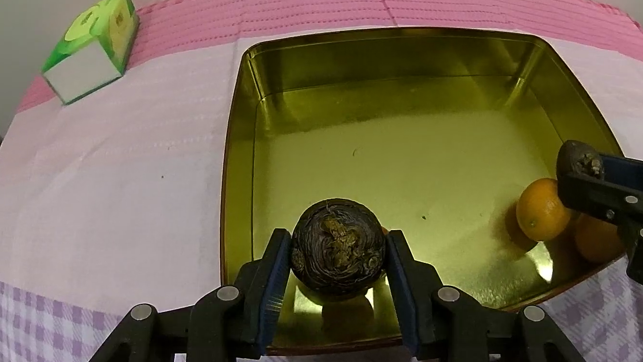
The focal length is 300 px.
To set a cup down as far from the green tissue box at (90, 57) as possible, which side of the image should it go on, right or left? right
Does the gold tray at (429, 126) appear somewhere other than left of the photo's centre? yes
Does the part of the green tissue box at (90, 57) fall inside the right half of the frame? no
